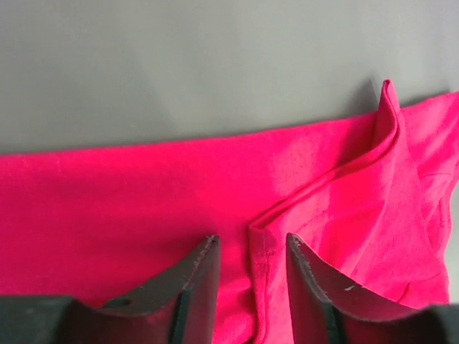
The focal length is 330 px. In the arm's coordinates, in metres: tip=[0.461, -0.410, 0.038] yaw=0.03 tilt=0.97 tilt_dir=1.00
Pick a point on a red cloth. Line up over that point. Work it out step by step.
Red cloth: at (84, 224)
Going straight down, the gripper lands at: (244, 240)
Gap right in the picture ≈ -0.069 m
Gap up in the picture ≈ 0.017 m
Picture right, in the arm's axes = (cos(yaw), sin(yaw)) = (cos(0.03), sin(0.03)) = (1.000, 0.030)
Picture up, in the arm's axes = (-sin(yaw), cos(yaw)) = (-0.030, 1.000)
Move = gap right * picture right + gap up * picture up = -0.069 * (1.000, 0.030) + 0.017 * (-0.030, 1.000) = (-0.070, 0.015) m
New position = tip + move = (0.461, -0.410) + (-0.070, 0.015) = (0.391, -0.395) m
Distance to move = sqrt((-0.070)^2 + 0.015^2) = 0.072 m
Lined up to begin with (within 0.02 m)? 0.072 >= 0.02, so no
